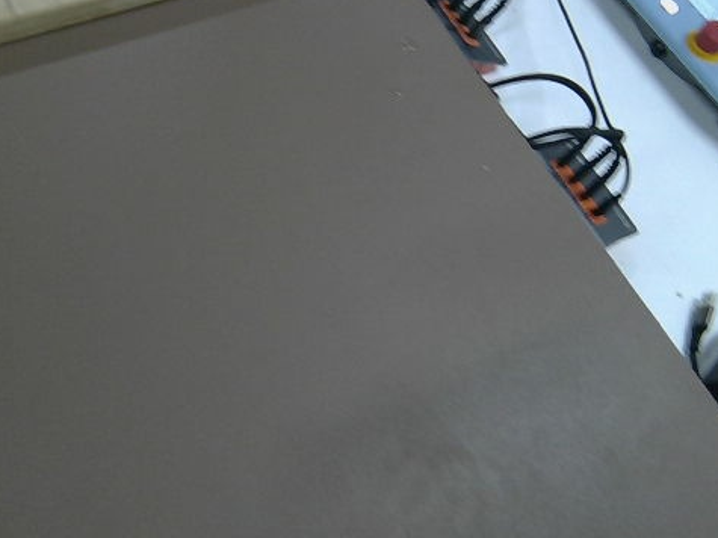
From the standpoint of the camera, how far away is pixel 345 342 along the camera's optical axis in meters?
0.344

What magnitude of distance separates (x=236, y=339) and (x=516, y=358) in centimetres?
14.2

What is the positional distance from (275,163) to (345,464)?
159mm

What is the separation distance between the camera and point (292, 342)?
1.107 ft

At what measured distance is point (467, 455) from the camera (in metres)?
0.336

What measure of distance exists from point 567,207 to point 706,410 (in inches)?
5.14

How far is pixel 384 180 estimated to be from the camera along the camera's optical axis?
1.266ft

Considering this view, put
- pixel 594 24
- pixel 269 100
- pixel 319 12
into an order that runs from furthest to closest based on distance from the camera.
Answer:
pixel 594 24 > pixel 319 12 > pixel 269 100

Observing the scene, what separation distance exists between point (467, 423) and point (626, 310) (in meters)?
0.117

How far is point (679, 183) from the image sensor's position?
1.873 ft

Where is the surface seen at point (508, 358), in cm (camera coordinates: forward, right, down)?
(36.0, 7.6, 4.6)

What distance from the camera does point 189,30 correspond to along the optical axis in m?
0.396

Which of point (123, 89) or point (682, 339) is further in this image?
point (682, 339)

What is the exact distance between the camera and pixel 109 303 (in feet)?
1.066

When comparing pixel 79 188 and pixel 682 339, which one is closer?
pixel 79 188

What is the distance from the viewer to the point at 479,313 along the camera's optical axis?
1.202 ft

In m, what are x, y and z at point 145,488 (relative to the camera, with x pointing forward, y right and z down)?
(0.298, -0.090, 0.092)

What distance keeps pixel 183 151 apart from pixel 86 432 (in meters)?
0.148

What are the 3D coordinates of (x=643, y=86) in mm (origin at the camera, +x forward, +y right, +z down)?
(606, 249, -159)

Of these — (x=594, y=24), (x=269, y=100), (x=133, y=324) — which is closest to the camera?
(x=133, y=324)

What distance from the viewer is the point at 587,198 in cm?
49.7

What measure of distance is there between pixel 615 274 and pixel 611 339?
4.0 cm

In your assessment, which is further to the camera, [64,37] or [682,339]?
[682,339]
